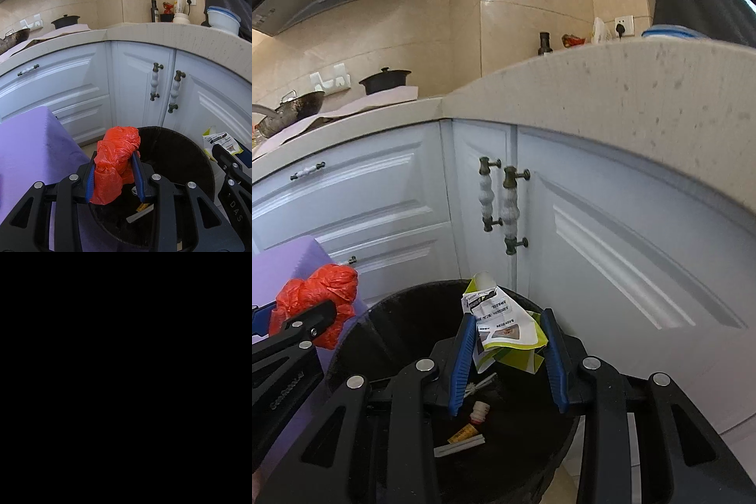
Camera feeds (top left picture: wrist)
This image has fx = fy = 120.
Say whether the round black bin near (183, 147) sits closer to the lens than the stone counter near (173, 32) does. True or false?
False

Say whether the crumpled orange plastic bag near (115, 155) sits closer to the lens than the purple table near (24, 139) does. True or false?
True

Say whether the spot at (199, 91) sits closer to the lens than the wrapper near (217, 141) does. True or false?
False

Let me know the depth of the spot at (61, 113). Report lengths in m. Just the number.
0.599

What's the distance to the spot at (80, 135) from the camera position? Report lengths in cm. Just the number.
76.1

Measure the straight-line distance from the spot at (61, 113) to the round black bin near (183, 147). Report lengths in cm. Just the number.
61.2

